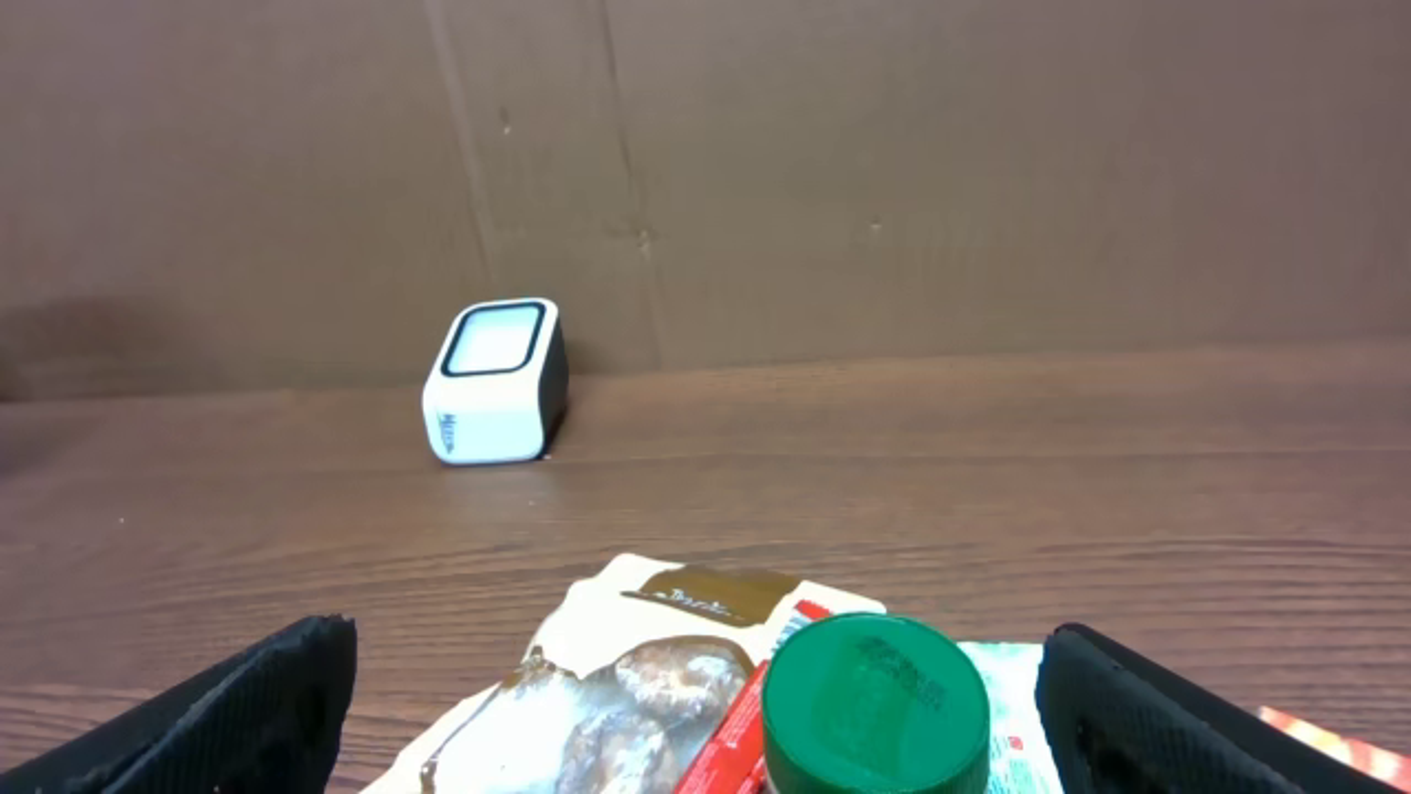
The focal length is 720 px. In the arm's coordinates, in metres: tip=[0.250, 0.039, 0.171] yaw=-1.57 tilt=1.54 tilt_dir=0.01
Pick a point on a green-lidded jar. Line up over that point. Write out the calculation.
Green-lidded jar: at (874, 687)
Going straight down, the gripper lands: below the image
Error right in the image ≈ 0.038 m
Error up in the image ≈ 0.080 m
Image right, in the arm's axes = (cos(yaw), sin(yaw)) = (cos(-1.57), sin(-1.57)) = (0.001, -1.000)
Image up, in the arm's axes = (-sin(yaw), cos(yaw)) = (1.000, 0.001)
Move = error right * image right + error up * image up = 0.038 * (0.001, -1.000) + 0.080 * (1.000, 0.001) = (0.080, -0.038) m
New position = tip + move = (0.250, 0.039) + (0.080, -0.038) = (0.330, 0.001) m
Length of the move = sqrt(0.080^2 + (-0.038)^2) = 0.089 m
Lined up already (within 0.02 m)? 0.089 >= 0.02, so no
